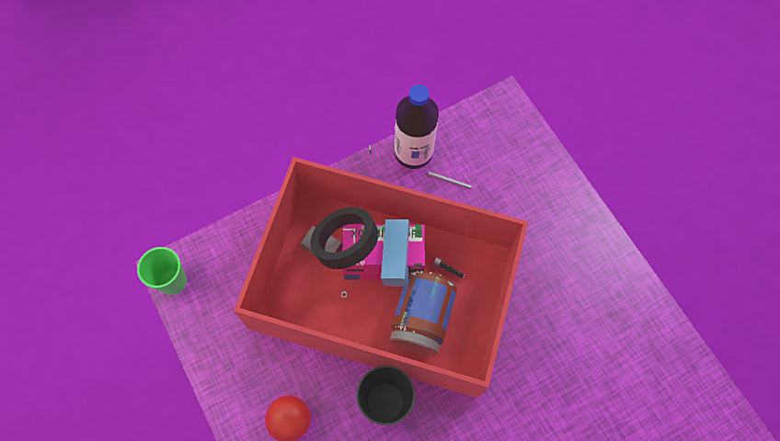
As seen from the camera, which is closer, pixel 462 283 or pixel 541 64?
pixel 462 283

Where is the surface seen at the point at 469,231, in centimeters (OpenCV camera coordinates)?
(13.1, 1.7, 116.8)

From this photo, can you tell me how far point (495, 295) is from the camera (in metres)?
1.159

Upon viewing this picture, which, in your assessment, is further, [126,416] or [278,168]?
[278,168]

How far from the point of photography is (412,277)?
1097mm

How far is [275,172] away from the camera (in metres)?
2.004

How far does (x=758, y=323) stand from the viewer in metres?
1.860

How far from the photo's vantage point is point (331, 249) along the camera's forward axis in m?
1.157

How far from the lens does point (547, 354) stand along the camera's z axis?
1.128 m

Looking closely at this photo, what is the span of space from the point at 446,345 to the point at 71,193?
132.1cm

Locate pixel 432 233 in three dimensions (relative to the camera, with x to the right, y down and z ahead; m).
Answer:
(0.072, 0.023, 1.197)

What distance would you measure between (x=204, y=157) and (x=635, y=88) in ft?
4.205

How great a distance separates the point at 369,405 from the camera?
1093 millimetres

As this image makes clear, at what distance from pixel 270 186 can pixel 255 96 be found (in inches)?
11.83

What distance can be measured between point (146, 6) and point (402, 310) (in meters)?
1.585

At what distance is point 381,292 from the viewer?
115.9 cm

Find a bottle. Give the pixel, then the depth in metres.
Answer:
(416, 128), 1.112 metres

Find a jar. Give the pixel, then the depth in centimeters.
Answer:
(423,313), 106.2 centimeters

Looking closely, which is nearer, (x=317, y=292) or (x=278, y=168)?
(x=317, y=292)
